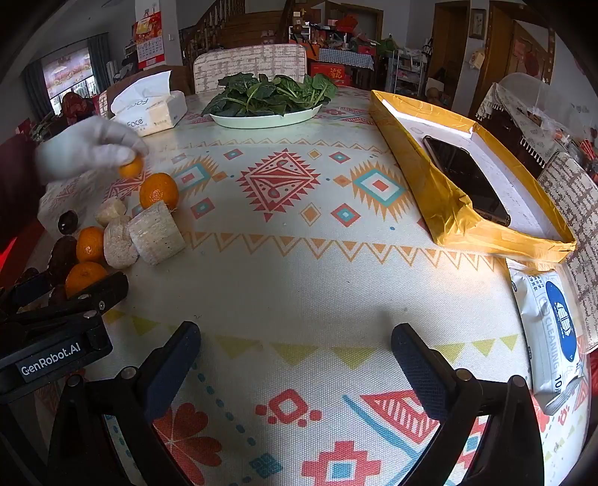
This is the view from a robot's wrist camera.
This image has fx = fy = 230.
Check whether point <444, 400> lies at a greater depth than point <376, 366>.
No.
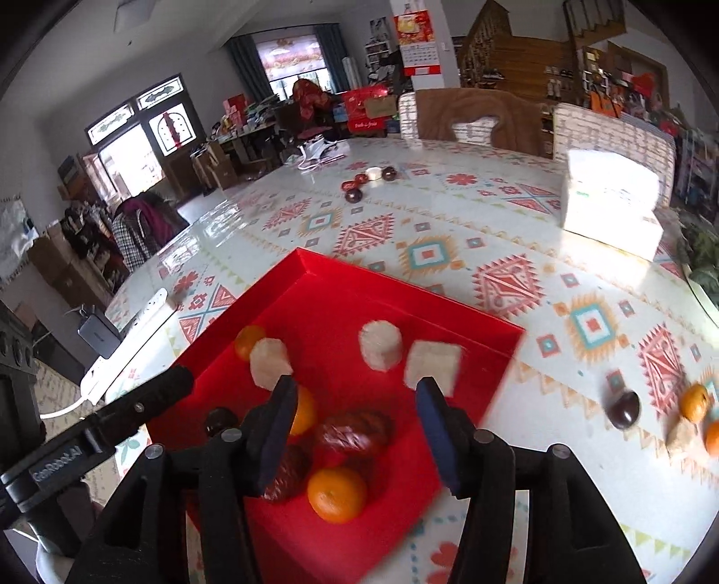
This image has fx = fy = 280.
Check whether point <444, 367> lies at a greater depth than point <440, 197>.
No.
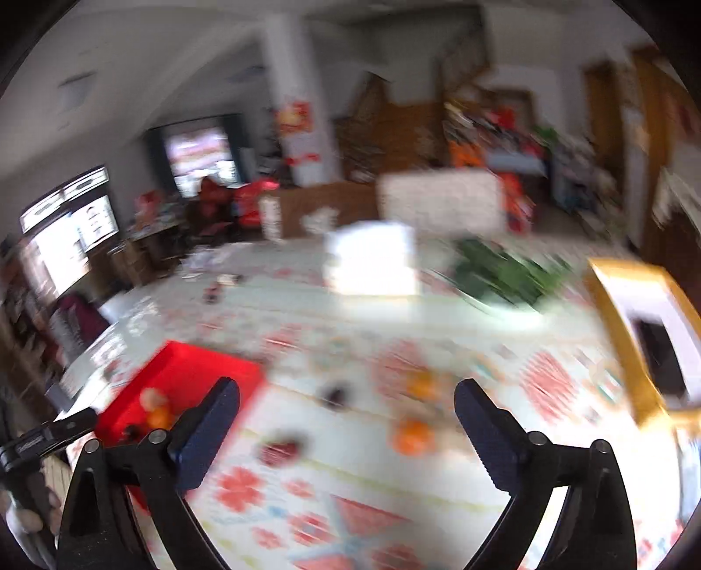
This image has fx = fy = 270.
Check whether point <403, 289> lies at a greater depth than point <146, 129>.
No.
